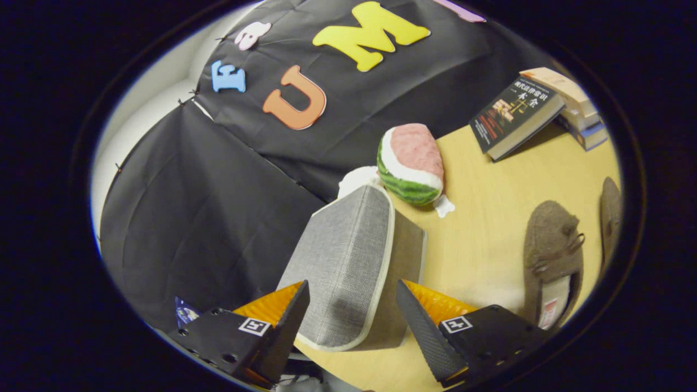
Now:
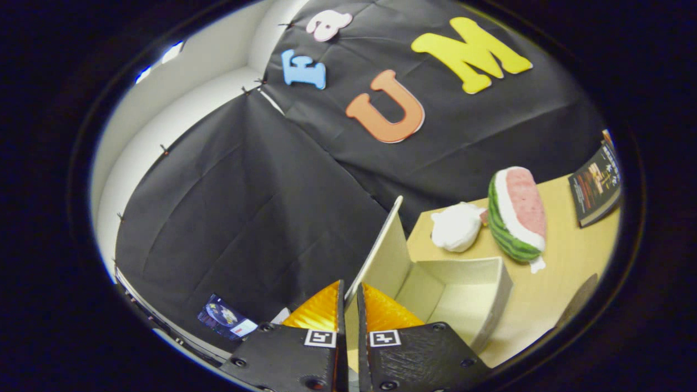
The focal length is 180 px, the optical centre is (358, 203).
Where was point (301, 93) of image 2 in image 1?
[226, 97]
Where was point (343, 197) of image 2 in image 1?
[270, 187]
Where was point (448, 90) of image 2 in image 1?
[346, 72]
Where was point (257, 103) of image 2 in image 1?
[191, 113]
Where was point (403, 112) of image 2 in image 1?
[308, 99]
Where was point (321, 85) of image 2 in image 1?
[242, 89]
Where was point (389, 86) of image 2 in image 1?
[295, 80]
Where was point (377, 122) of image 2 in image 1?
[288, 113]
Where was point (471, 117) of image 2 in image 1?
[368, 91]
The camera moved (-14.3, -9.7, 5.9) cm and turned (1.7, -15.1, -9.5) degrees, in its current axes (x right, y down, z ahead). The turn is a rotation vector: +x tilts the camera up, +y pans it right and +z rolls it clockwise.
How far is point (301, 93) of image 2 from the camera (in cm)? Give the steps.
In image 1: (226, 97)
Lens distortion: too large to triangulate
Depth ≈ 81.9 cm
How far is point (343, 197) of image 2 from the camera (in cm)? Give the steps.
In image 1: (270, 187)
Lens distortion: too large to triangulate
Depth ≈ 98.4 cm
